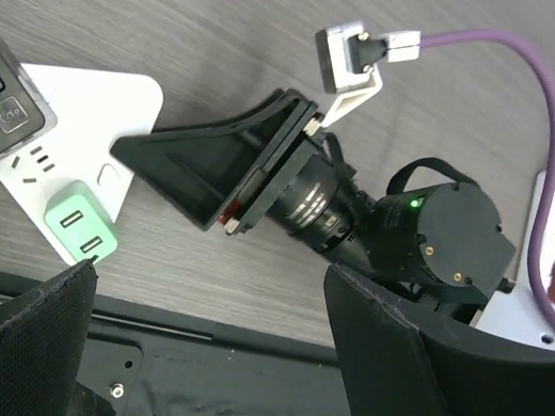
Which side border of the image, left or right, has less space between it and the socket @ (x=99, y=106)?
Left
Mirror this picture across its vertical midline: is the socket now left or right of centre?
Right
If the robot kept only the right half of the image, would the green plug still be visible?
No
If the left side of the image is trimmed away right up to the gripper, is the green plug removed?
Yes
